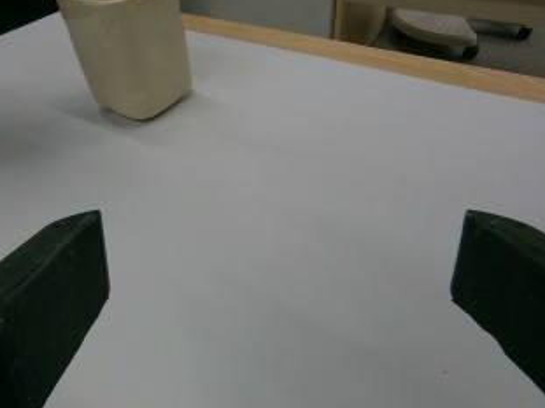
From the camera's viewpoint, the closer of the point at [491, 23] and the cup at [128, 49] is the cup at [128, 49].
For the point at [30, 312] versus the point at [151, 74], closer to the camera is the point at [30, 312].
Of the pair the point at [230, 39] and the point at [295, 27], the one farther out is the point at [295, 27].
The distance between the lens and the point at [120, 133] is 33.6 cm.
From where the picture was taken, the point at [37, 177] is about 29.5 cm away.
The segment joining the point at [120, 133] and the cup at [128, 49] has a length of 7.7 cm.
The straight-line distance between the point at [30, 312] and the point at [37, 177] is 28.2 cm.
